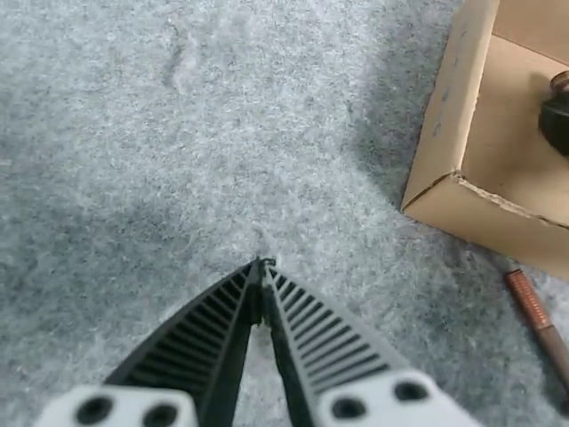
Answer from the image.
Q1. Is pixel 385,16 located more distant from the camera compared to pixel 204,262?
A1. yes

Q2. What's the depth of pixel 52,52 in this frame?
A2. 21 centimetres

Q3. Could you figure out which of pixel 362,43 and pixel 6,82 is farther away?
A3. pixel 362,43

